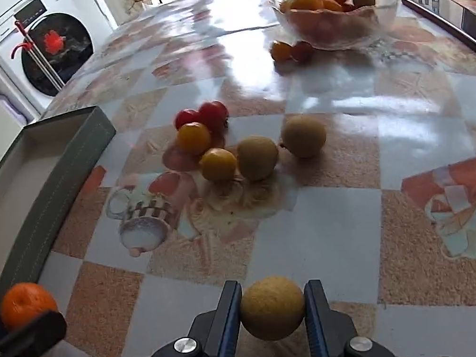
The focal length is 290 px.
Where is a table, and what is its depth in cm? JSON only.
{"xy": [420, 226], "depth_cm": 13.9}
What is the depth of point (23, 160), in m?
0.30
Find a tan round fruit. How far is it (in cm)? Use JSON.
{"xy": [272, 308], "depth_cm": 10.6}
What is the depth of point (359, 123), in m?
0.18
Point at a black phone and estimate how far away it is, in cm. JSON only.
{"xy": [463, 22], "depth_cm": 21.6}
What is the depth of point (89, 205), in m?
0.21
